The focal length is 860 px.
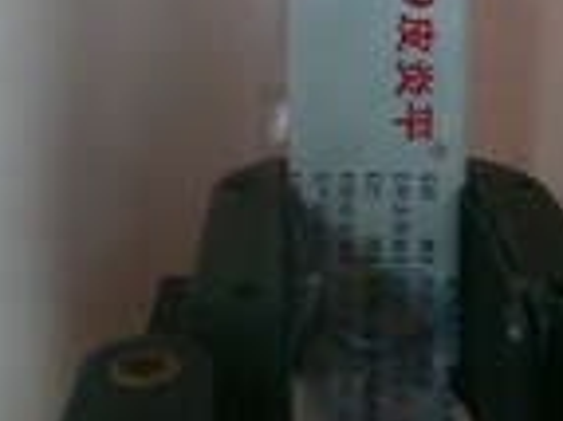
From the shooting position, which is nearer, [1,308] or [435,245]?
[435,245]

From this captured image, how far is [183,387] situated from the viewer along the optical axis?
2.73 inches

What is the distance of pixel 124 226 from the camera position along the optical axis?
142 mm

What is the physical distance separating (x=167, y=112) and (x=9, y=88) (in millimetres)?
25

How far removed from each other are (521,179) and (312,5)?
3.2cm

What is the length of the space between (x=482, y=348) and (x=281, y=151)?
6.6 centimetres

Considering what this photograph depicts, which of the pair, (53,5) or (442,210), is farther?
(53,5)

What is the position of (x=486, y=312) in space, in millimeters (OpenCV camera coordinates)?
(21, 11, 89)

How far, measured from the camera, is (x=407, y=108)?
9.4 cm

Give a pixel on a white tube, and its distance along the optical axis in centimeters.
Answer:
[375, 76], 9.4 centimeters

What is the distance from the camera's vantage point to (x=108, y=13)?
133 millimetres

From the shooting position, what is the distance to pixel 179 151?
0.14 metres

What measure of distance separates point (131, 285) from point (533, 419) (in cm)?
8.3

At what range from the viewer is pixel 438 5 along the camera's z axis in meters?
0.09

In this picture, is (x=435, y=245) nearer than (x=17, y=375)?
Yes

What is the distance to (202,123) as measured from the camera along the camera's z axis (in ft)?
0.47

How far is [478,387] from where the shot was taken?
0.09 metres

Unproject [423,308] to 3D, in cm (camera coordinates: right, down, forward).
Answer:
(1.6, 1.1, 9.6)
